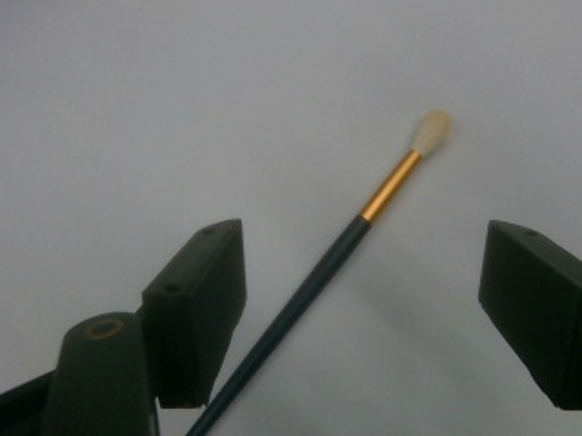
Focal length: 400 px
The actual distance between the surface at [291, 238] and the thin paintbrush at [324, 267] is close to 18 mm.
The thin paintbrush at [324, 267] is at a depth of 155 mm.
The image puts the surface at [508, 255] at a depth of 85 mm.
The z-distance from the camera to the surface at [291, 238] is 162 mm.
The image puts the surface at [226, 26] at a depth of 190 mm.
From the lens, the surface at [202, 264] is about 78 mm away.
In the real scene, the surface at [411, 378] and the surface at [202, 264] are separated by 104 mm, point to point.
